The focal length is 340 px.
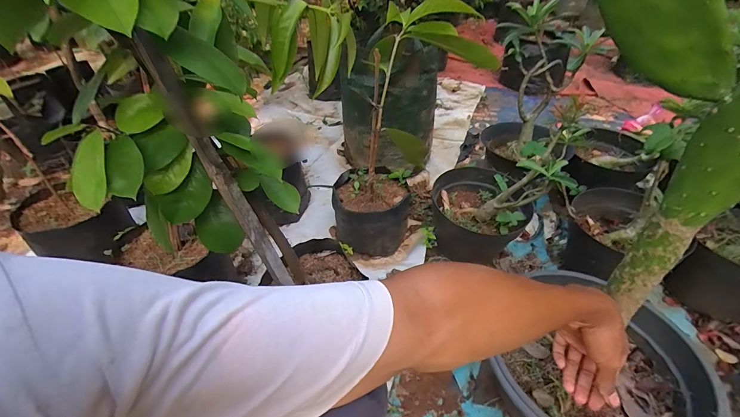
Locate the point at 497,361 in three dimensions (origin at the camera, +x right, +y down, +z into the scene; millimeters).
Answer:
(174, 208, 468)

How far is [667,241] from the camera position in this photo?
0.351 meters

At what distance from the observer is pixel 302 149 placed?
119.5 centimetres

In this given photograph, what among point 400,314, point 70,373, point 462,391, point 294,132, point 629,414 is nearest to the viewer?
point 70,373

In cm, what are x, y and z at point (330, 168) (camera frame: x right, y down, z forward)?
(-13.1, -13.5, 114.4)

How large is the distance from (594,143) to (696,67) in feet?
2.614

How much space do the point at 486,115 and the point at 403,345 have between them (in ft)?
4.466

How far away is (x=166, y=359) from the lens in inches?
6.26

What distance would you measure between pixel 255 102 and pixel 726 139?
146.9 centimetres

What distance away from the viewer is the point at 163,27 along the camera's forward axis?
22.7cm

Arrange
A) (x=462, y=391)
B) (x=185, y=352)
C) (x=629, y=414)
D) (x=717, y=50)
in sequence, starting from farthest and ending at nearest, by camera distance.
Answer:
(x=462, y=391) > (x=629, y=414) > (x=717, y=50) > (x=185, y=352)

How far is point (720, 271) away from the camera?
0.646m

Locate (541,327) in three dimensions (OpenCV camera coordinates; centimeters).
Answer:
(15.6, 10.8, 31.1)

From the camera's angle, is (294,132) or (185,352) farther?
(294,132)

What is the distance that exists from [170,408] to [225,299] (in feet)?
0.184

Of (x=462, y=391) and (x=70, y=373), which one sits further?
(x=462, y=391)

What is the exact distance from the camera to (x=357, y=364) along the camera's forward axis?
0.667ft

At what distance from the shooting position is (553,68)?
0.760 metres

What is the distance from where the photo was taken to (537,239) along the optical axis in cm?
88.6

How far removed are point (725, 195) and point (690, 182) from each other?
25mm

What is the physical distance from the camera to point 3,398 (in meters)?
0.123

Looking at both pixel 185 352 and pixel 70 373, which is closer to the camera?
pixel 70 373

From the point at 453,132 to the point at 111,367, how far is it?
129.8 cm
